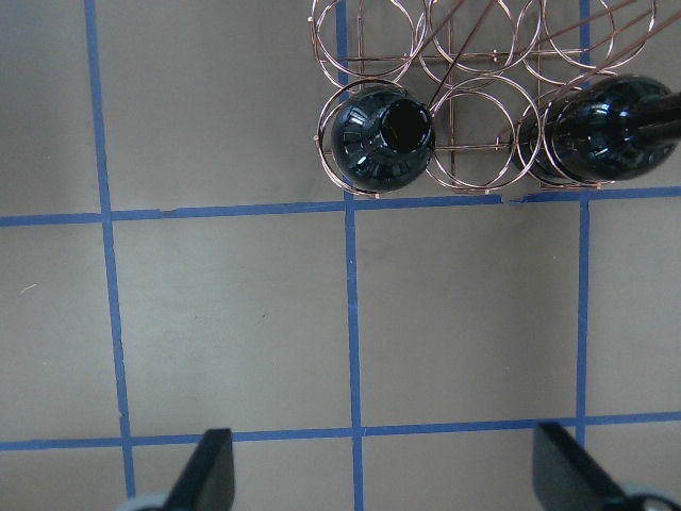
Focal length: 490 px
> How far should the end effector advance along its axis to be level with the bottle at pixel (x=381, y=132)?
3.4 inches
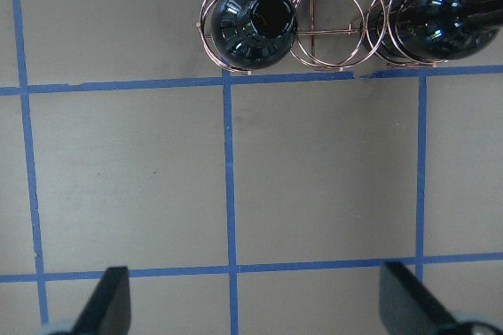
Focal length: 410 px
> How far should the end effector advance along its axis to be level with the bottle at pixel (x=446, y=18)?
6.6 inches
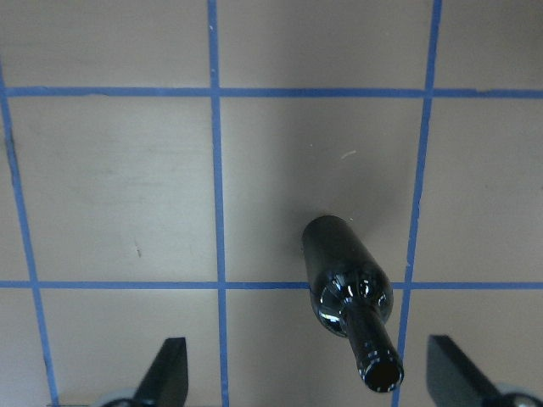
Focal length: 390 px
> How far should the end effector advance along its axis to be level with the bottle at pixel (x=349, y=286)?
6.4 inches
